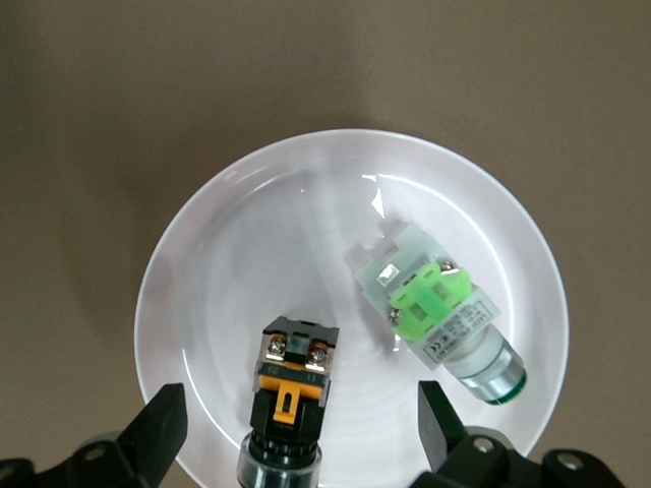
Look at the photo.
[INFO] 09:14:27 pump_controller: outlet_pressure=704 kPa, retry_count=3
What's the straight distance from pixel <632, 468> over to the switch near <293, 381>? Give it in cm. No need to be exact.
18
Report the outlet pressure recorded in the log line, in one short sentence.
The outlet pressure was 704 kPa.
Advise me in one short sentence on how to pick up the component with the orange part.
Grip it gently by the sides of its body and avoid pressing on the screw terminals.
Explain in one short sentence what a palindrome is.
A palindrome is a word or phrase that reads the same forwards and backwards.
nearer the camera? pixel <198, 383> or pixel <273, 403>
pixel <273, 403>
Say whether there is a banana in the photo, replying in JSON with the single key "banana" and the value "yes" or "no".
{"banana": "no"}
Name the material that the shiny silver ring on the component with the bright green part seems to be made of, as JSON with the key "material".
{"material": "metal"}
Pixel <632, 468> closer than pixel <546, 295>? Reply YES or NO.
NO.
